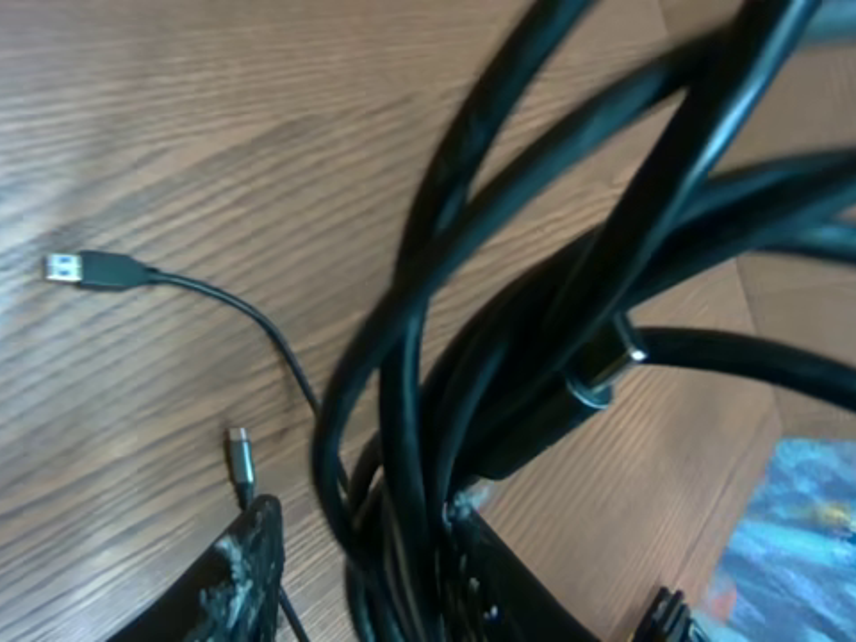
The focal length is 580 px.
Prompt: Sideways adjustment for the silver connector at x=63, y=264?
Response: 13.4 centimeters left

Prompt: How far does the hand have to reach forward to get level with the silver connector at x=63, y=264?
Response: 16.9 centimeters

